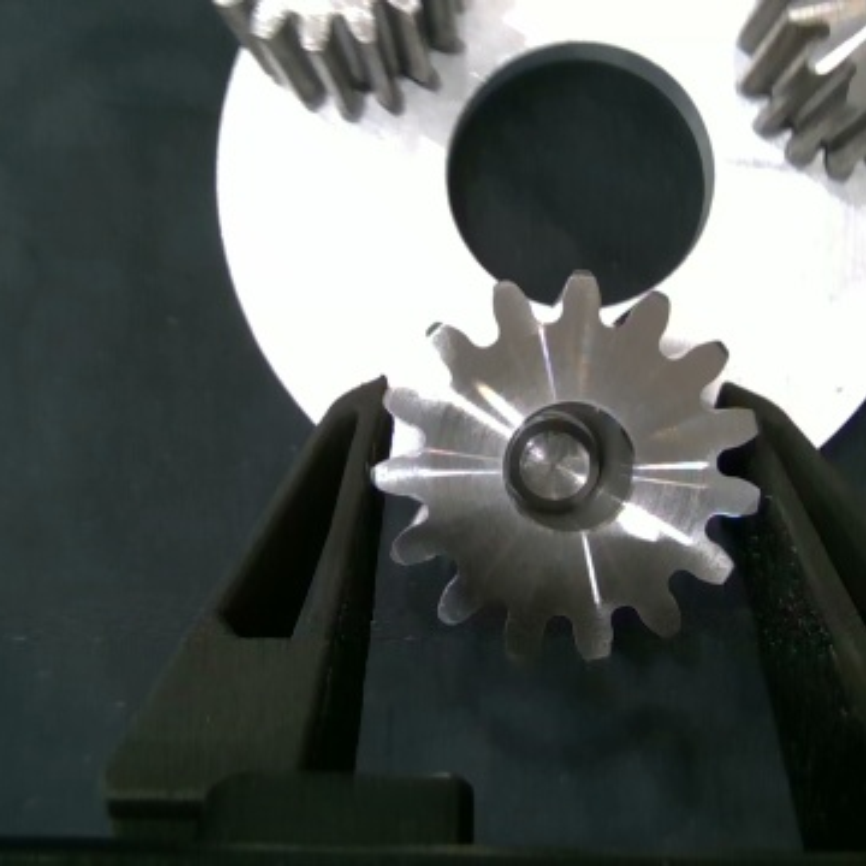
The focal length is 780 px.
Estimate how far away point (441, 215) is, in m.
0.144
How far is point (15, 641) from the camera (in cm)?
15.6
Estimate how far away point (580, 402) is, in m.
0.098
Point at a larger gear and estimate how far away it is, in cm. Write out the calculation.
Position in the image: (568, 484)
Opposite edges: (373, 472), (715, 461)
Apparent size = sqrt((715 - 373)^2 + (472 - 461)^2) = 342 px
Actual size: about 4.2 cm
Distance = focal length * actual size / apparent size = 780 * 4.2 / 342 = 9.6 cm
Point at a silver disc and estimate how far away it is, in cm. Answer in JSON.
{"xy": [799, 277], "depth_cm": 14.4}
